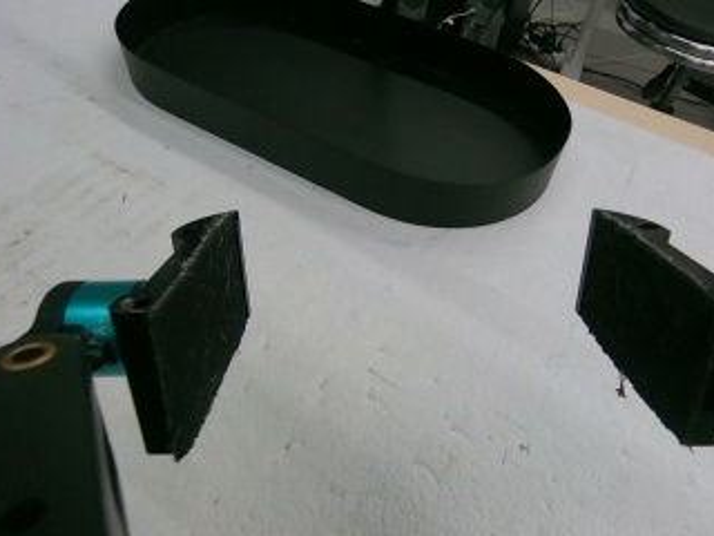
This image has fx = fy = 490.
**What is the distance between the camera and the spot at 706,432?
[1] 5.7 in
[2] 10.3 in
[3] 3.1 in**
[3] 3.1 in

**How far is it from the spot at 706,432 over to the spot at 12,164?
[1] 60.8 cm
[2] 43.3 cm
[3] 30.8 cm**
[3] 30.8 cm

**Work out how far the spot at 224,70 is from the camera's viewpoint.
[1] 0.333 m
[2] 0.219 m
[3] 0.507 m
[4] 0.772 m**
[1] 0.333 m

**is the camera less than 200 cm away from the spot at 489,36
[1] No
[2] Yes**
[2] Yes

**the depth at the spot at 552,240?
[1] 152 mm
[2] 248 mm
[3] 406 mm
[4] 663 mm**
[2] 248 mm

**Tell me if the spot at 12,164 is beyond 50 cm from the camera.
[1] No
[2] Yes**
[1] No

